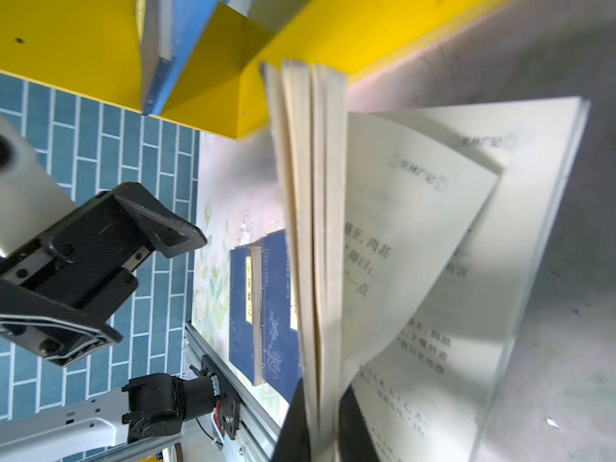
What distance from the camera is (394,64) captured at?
0.220m

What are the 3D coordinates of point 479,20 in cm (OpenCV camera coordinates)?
(11.1, -12.7, 16.9)

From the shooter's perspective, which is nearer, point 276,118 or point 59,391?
point 276,118

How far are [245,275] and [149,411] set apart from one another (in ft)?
0.784

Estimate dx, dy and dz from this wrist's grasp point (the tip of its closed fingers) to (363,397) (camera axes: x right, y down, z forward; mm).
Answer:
(24, 23, 33)

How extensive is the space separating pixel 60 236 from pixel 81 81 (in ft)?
0.959

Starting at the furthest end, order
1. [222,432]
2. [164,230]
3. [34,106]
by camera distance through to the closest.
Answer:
[34,106] > [222,432] > [164,230]

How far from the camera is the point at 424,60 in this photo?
19.8cm

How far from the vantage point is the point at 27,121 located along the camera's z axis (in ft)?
1.920

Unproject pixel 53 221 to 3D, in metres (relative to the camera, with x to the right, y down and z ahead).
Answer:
(-0.171, -0.006, 0.184)

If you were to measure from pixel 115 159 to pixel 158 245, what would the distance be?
0.590m

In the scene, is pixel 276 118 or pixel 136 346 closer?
pixel 276 118

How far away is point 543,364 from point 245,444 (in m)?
0.425

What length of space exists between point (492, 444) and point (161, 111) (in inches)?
20.10

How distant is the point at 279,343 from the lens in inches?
12.45

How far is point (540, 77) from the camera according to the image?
0.461 ft

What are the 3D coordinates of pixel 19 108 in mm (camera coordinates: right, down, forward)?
(-597, -236, 579)

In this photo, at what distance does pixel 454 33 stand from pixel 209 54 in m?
0.387

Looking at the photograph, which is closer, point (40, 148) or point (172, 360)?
point (40, 148)

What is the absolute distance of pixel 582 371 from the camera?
0.117m

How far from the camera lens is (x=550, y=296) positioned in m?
0.129

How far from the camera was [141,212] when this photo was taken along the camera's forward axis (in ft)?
0.658

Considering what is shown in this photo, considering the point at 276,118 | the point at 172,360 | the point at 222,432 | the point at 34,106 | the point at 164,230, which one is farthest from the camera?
the point at 172,360

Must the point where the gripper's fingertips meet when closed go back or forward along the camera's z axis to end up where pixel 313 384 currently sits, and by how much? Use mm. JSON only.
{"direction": "back", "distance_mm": 25}

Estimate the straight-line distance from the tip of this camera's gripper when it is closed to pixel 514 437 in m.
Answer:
0.133

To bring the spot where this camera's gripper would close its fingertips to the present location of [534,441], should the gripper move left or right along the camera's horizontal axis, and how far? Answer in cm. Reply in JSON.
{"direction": "right", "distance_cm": 11.8}

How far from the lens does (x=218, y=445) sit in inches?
19.27
